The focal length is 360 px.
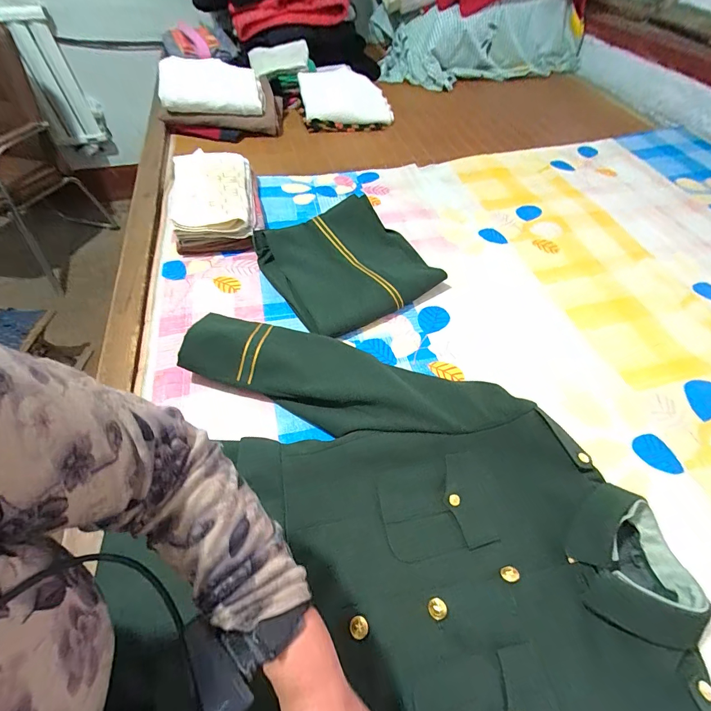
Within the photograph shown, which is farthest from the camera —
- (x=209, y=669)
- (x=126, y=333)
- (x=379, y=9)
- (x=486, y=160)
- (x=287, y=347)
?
(x=379, y=9)

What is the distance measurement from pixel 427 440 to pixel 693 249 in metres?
0.89

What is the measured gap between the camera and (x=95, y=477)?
0.22 metres

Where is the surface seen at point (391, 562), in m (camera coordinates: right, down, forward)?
(0.048, 0.277, 0.476)

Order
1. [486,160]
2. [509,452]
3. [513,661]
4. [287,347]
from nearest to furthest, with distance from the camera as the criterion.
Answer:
[513,661], [509,452], [287,347], [486,160]

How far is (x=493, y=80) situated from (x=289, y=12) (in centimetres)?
92.9

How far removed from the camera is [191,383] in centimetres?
63.3

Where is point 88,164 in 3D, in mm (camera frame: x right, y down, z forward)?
(-1553, -1111, 2072)

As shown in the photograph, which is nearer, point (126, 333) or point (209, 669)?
point (209, 669)

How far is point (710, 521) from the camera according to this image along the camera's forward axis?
525 millimetres

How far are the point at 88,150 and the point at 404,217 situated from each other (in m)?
2.10

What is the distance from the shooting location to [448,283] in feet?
2.57

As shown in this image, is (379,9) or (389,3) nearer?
(389,3)

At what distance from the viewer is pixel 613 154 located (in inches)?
45.41

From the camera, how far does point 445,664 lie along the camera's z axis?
16.28 inches

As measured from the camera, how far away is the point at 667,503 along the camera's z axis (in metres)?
0.54

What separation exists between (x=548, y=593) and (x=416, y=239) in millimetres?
745

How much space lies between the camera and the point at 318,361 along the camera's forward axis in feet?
1.95

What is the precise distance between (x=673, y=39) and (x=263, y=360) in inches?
86.99

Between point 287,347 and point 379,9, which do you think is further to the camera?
point 379,9

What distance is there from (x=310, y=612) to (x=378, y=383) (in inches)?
13.60

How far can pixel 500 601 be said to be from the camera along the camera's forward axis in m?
0.45

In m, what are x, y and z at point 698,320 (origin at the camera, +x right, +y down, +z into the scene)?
(0.705, -0.072, 0.732)
